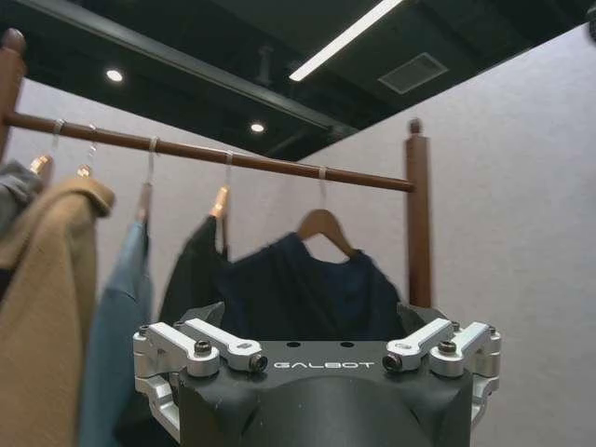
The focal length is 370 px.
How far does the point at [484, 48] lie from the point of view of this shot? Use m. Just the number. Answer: 3.60
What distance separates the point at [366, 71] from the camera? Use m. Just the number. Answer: 4.10
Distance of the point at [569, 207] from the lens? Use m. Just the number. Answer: 1.22
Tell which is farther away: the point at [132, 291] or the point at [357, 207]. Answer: point at [357, 207]
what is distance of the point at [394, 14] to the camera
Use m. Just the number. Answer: 3.31
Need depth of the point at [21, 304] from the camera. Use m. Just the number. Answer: 0.38
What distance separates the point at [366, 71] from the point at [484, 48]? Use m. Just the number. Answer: 1.19
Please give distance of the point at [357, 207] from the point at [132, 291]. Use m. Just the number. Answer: 1.77
